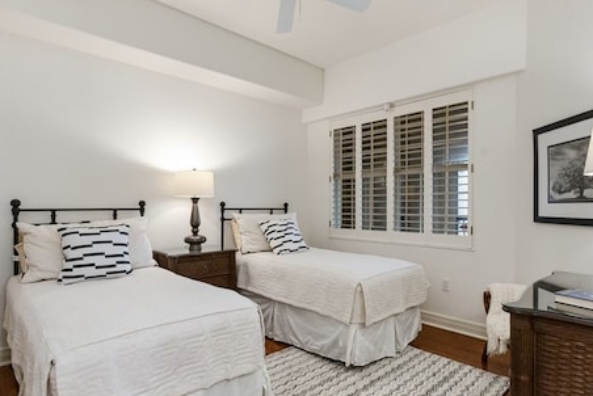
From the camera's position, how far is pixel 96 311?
1.77 meters

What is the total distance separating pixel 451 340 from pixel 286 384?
65.7 inches

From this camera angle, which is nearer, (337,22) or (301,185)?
(337,22)

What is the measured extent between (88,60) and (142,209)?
4.47ft

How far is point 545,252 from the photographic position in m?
2.63

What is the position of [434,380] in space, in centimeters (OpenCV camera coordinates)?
(96, 127, 244)

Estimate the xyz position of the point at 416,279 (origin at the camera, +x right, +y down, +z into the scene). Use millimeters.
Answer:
(1033, 703, 3045)

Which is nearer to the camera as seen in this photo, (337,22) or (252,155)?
(337,22)

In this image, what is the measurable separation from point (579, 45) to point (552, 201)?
105cm

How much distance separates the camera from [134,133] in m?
3.44

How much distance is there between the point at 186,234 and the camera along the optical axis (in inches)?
151

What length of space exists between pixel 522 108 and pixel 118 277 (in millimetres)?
3393

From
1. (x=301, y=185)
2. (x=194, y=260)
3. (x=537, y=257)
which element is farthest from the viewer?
(x=301, y=185)

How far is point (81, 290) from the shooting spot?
217cm

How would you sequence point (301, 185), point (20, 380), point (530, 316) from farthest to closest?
point (301, 185) → point (20, 380) → point (530, 316)

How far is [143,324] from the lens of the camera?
1.63 m

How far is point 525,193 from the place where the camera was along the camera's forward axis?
2.88 meters

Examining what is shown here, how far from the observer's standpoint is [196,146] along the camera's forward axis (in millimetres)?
3894

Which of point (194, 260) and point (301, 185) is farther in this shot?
point (301, 185)

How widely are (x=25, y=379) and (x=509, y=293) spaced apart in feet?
9.68

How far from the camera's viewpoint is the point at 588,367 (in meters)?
1.16

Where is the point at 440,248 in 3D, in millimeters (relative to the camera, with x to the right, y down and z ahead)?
(1445, 508, 3565)

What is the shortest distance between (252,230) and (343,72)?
7.27 ft
